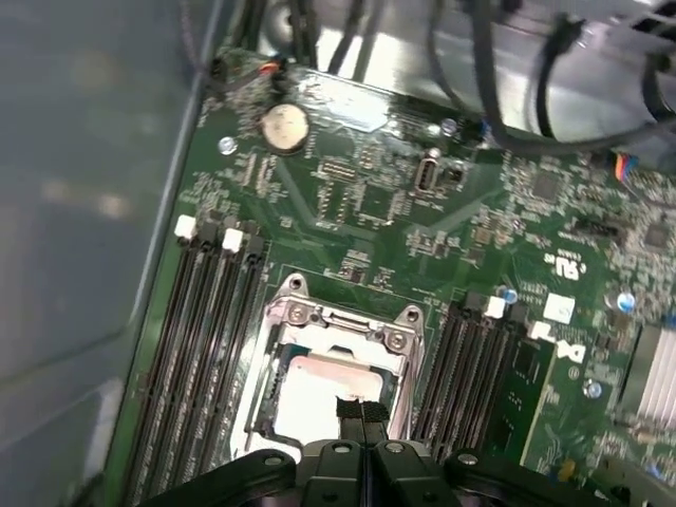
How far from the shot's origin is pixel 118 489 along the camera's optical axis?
0.196 metres

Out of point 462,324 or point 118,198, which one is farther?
point 462,324

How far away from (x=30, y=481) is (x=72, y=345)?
1.99 inches

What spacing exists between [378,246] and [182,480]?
0.144 meters

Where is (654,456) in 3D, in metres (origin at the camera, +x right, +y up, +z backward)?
(0.154, -0.096, -0.201)

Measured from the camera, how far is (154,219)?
0.596 ft

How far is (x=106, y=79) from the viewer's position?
123mm

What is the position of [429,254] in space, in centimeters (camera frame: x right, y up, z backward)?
(4.3, 0.3, -19.6)

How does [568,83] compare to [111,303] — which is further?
[568,83]

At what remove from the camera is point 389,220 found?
0.195 meters

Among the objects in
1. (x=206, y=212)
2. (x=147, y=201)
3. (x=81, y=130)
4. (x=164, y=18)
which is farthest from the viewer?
(x=206, y=212)

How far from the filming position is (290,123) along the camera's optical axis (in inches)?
7.32

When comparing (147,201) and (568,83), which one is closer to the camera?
(147,201)

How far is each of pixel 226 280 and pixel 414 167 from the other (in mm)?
101

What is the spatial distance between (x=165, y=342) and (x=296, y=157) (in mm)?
105

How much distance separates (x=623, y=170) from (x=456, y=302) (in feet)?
0.298

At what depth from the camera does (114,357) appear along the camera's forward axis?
0.585 feet

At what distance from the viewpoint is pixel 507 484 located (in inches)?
3.87

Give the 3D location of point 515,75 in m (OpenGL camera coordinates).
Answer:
(0.090, 0.092, -0.207)

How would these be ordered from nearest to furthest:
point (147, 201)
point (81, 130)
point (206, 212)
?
point (81, 130), point (147, 201), point (206, 212)

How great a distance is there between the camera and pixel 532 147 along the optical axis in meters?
0.191

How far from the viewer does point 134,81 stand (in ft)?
0.451

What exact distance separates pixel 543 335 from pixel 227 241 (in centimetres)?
15.2
